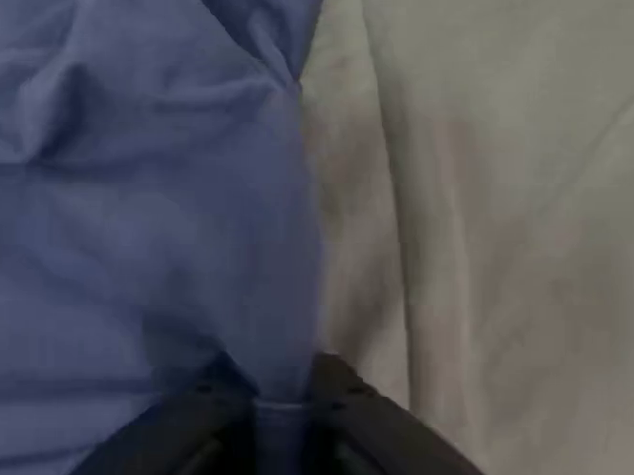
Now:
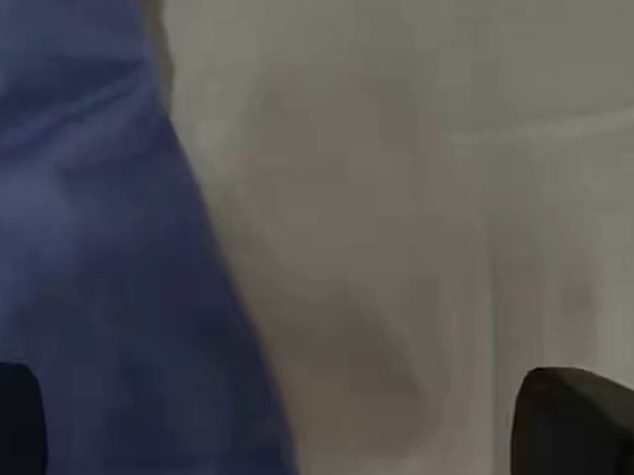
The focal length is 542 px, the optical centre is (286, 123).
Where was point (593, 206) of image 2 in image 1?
out of view
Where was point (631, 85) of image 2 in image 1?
out of view
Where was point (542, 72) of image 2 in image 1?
out of view
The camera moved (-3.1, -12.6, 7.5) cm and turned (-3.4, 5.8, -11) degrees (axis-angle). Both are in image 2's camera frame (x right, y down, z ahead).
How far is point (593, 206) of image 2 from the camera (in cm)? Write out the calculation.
Same point in image 1: out of view, so can't triangulate
Depth by eye: about 13.7 cm
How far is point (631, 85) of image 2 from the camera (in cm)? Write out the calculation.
Same point in image 1: out of view, so can't triangulate
Depth by eye: about 15.7 cm
